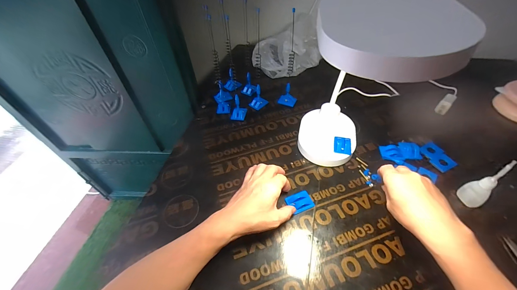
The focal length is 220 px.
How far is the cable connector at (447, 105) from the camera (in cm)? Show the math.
Opposite edges: (453, 94), (438, 113)
Actual size ≈ 6.1 cm
Size in pixels = √((453 − 438)² + (113 − 94)²) = 24 px
Distance = focal length × actual size / size in pixels = 220 × 6.1 / 24 = 55.9 cm
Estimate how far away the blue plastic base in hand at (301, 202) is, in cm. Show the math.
Opposite edges: (286, 205), (309, 195)
Actual size ≈ 4.5 cm
Size in pixels = √((309 − 286)² + (205 − 195)²) = 25 px
Distance = focal length × actual size / size in pixels = 220 × 4.5 / 25 = 39.6 cm
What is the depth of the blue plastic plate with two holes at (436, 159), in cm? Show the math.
Opposite edges: (424, 144), (450, 169)
Actual size ≈ 7.5 cm
Size in pixels = √((450 − 424)² + (169 − 144)²) = 36 px
Distance = focal length × actual size / size in pixels = 220 × 7.5 / 36 = 45.8 cm
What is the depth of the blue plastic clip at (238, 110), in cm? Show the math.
Opposite edges: (237, 94), (232, 120)
Actual size ≈ 6.5 cm
Size in pixels = √((237 − 232)² + (120 − 94)²) = 26 px
Distance = focal length × actual size / size in pixels = 220 × 6.5 / 26 = 55.0 cm
